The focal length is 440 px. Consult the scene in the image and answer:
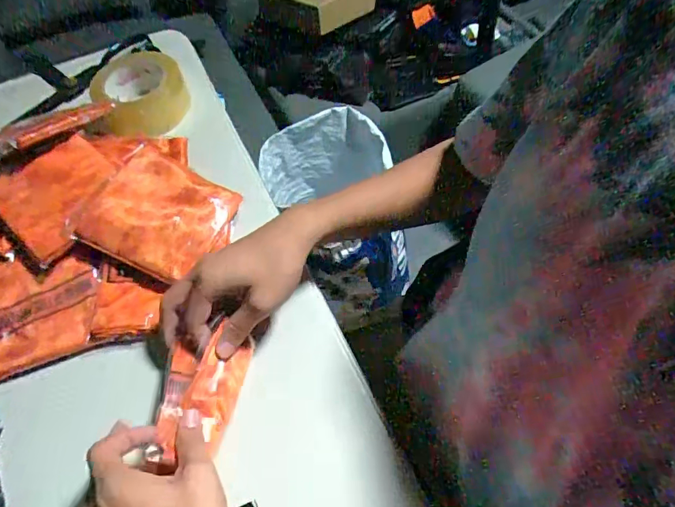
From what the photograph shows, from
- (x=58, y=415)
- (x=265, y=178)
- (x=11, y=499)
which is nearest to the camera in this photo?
(x=11, y=499)

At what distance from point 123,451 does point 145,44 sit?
0.596 metres

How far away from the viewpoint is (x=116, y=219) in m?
0.447

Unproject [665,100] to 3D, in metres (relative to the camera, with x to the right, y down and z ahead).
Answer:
(0.150, -0.070, 0.202)

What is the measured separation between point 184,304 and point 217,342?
4.5cm

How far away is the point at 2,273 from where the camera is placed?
448 millimetres

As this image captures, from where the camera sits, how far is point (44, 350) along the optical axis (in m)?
0.428

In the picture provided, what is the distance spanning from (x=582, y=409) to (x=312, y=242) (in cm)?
24.1

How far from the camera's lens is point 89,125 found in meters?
0.507

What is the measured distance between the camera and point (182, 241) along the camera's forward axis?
45.6cm

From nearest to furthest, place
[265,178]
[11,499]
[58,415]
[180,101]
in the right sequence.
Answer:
[11,499] < [58,415] < [180,101] < [265,178]

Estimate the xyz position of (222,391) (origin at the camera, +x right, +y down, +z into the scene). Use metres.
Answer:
(-0.098, 0.118, 0.375)

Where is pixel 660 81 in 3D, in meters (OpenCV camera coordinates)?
(0.150, -0.080, 0.204)

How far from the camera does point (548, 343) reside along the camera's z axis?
0.817ft

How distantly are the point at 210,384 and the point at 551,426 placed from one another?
0.855 ft

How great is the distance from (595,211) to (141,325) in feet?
1.301

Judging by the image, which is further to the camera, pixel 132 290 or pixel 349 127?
pixel 349 127

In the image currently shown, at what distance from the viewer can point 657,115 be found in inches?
8.00

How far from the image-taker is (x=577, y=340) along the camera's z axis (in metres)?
0.232

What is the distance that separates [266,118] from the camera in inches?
43.48

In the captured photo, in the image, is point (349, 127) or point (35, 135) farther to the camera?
point (349, 127)

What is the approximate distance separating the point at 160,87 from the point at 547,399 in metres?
0.587

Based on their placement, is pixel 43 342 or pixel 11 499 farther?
pixel 43 342
